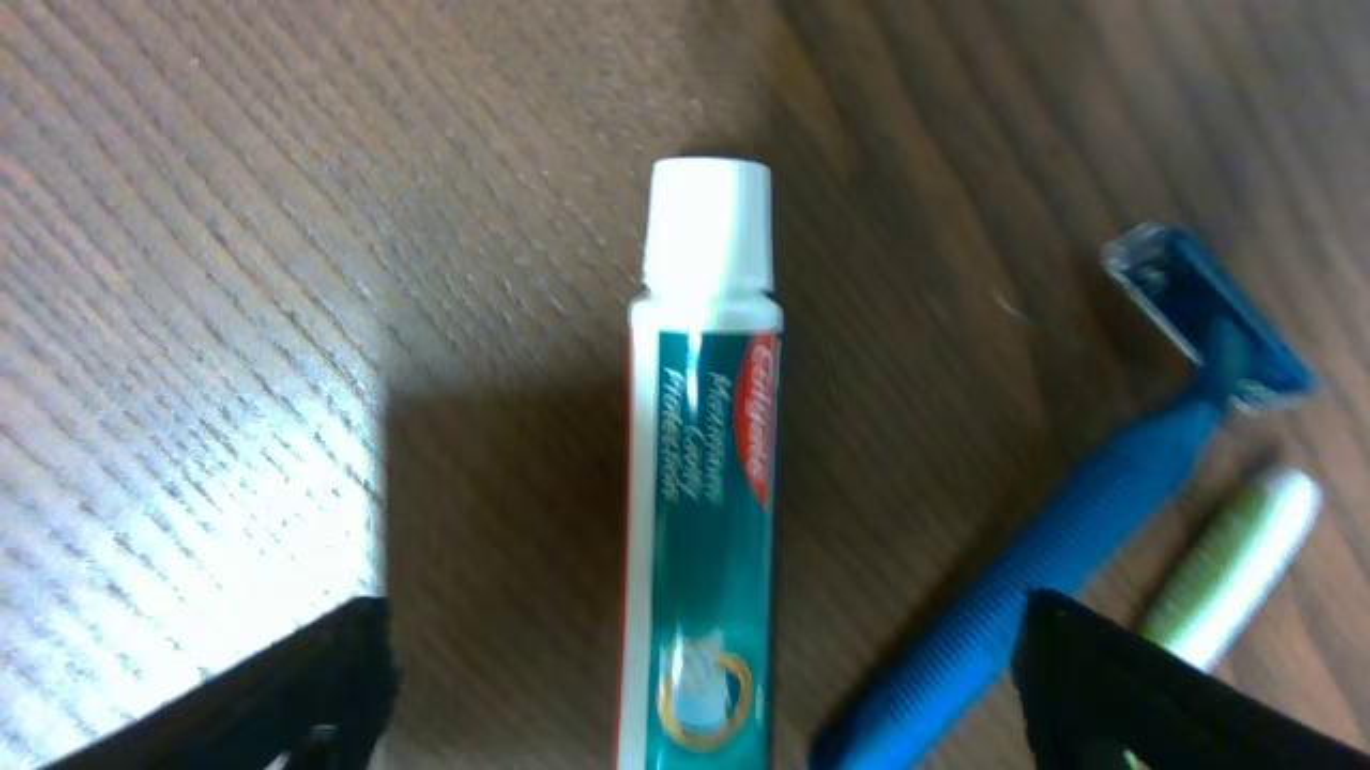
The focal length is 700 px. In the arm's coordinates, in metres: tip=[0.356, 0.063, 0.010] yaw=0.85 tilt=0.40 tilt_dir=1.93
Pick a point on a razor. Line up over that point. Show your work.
Razor: pixel (1253, 377)
Where the gripper would land: (679, 621)
Error right in the picture ≈ 0.104 m
Error up in the picture ≈ 0.034 m
Picture right, in the arm's axes = (cos(yaw), sin(yaw)) = (cos(0.85), sin(0.85)) = (0.660, 0.751)
Picture up, in the arm's axes = (-sin(yaw), cos(yaw)) = (-0.751, 0.660)
Move = error right * picture right + error up * picture up = 0.104 * (0.660, 0.751) + 0.034 * (-0.751, 0.660) = (0.043, 0.101) m
Target = tip + move = (0.356, 0.063) + (0.043, 0.101) = (0.399, 0.164) m
Length of the move = sqrt(0.043^2 + 0.101^2) = 0.110 m
Lined up before moving (within 0.02 m)? 0.110 >= 0.02, so no
